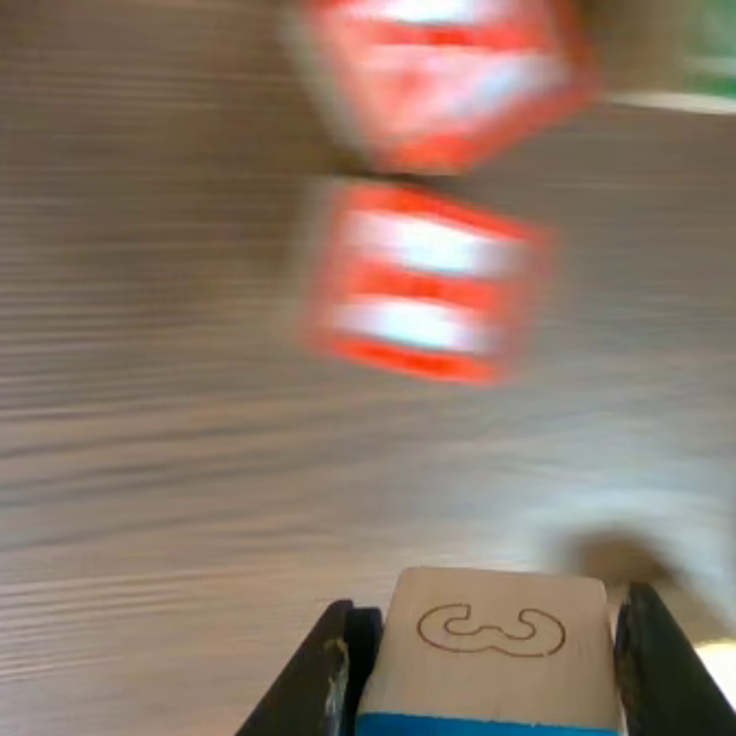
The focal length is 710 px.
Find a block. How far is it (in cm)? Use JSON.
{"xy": [445, 69], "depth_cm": 11.2}
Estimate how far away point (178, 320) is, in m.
0.14
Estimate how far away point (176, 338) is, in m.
0.14
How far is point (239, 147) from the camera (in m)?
0.14
